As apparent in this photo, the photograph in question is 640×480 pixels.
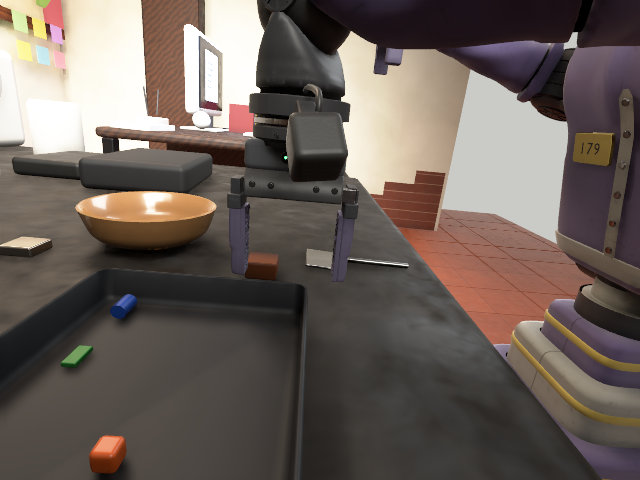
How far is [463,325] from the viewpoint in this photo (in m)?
0.286

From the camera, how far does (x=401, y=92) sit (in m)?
3.055

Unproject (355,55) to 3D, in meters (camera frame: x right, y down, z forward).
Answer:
(0.302, -1.568, 2.958)

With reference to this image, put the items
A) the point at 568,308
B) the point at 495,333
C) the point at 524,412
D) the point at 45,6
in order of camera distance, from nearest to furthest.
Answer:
the point at 524,412 < the point at 568,308 < the point at 495,333 < the point at 45,6

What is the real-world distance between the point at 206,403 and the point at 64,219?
39.7 centimetres

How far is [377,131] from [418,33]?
10.271ft

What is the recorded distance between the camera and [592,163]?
0.459 metres

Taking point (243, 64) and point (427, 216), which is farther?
point (427, 216)

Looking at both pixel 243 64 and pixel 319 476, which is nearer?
pixel 319 476

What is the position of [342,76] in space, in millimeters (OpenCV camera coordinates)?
(15, -112, 238)

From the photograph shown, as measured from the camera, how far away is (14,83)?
986 mm

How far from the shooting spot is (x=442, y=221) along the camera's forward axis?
3886mm

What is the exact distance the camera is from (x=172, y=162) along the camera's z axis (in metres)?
0.637

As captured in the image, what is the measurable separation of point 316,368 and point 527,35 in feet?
0.694

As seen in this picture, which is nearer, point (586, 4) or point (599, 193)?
point (586, 4)

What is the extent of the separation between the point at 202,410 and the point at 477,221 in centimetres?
433.9

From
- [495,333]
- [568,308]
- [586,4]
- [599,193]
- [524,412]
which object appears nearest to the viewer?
[586,4]

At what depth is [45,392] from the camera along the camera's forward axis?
169mm

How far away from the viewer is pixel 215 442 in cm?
15.2

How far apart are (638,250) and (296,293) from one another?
423 mm

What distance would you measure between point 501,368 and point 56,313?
28.3 centimetres

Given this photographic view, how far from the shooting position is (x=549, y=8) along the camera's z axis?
0.495 ft

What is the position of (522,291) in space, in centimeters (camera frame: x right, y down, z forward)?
(129.3, 32.9, 222.2)
